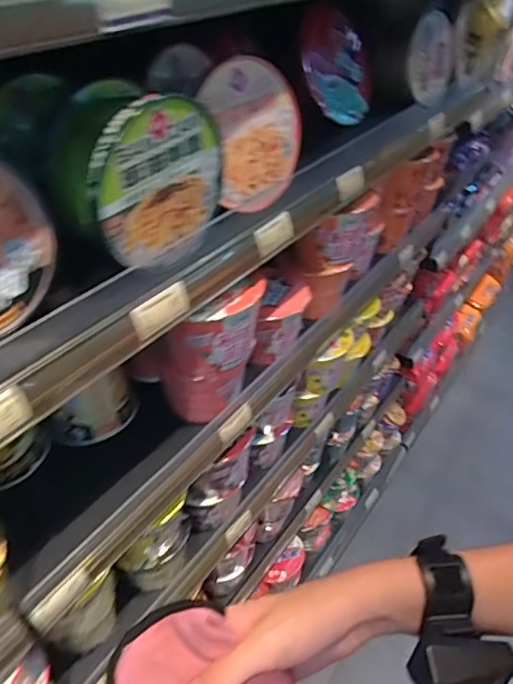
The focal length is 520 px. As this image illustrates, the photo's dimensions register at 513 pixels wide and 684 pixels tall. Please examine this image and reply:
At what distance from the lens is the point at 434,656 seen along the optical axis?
0.344 m

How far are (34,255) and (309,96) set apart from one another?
0.568 metres

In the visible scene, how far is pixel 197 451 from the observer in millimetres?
712

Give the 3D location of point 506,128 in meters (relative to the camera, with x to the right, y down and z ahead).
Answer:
(0.668, -0.572, 1.383)

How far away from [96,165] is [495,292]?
2150 millimetres

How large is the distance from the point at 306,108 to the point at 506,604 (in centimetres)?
74.4

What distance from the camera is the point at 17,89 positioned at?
0.485 metres

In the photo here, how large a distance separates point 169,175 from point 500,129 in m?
1.204

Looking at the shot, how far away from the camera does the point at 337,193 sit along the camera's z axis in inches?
29.05

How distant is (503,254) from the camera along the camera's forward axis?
216.4cm

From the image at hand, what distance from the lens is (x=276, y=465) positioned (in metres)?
1.042

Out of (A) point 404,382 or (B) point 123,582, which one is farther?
(A) point 404,382

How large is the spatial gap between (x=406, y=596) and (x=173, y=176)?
0.400 m

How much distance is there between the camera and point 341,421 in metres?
1.256

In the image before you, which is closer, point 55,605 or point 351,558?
point 55,605

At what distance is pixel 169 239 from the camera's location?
51.8 cm

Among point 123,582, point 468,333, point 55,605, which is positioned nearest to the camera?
point 55,605

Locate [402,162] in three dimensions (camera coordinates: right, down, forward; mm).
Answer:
(268, -329, 948)

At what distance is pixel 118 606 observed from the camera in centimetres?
81.8

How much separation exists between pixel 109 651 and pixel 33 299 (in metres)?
0.610

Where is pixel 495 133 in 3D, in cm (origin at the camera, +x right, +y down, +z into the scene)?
(62.2, -54.4, 134.8)

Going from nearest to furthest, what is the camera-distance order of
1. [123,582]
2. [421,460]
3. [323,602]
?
[323,602] < [123,582] < [421,460]

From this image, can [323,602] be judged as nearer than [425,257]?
Yes
